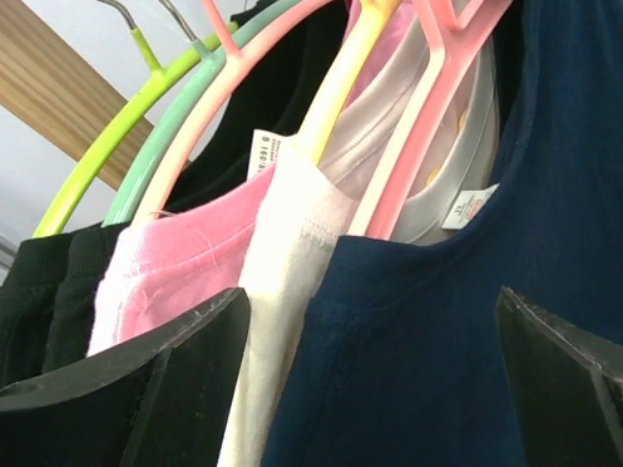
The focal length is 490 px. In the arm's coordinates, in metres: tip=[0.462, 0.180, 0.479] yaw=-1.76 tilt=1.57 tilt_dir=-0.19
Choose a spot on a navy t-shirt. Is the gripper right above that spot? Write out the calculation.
Navy t-shirt: pixel (394, 440)
Where the gripper would land: (391, 328)
Offset right in the picture ≈ -0.011 m
Offset up in the picture ≈ -0.024 m
Picture right, in the arm's axes = (cos(yaw), sin(yaw)) = (cos(-1.76), sin(-1.76)) = (-0.188, -0.982)
Picture up, in the arm's axes = (-sin(yaw), cos(yaw)) = (0.982, -0.188)
Move = offset right * picture right + offset up * picture up = -0.011 * (-0.188, -0.982) + (-0.024) * (0.982, -0.188) = (-0.021, 0.015) m
Target = tip + move = (0.462, 0.180) + (-0.021, 0.015) = (0.441, 0.195) m
Length of the move = sqrt((-0.021)^2 + 0.015^2) = 0.026 m
Lined up (within 0.02 m)? 0.026 >= 0.02, so no
